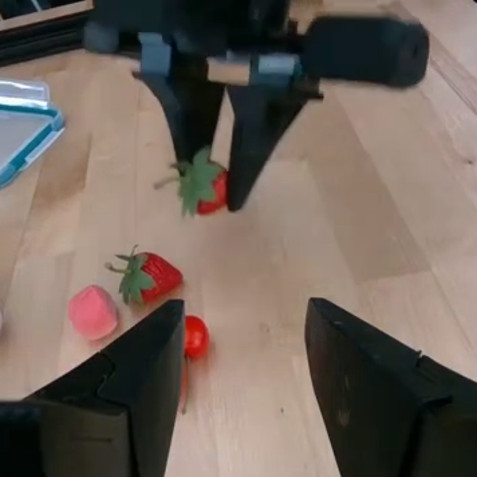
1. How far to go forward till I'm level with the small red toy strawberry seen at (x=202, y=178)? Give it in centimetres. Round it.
15 cm
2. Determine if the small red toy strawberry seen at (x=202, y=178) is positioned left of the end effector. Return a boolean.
true
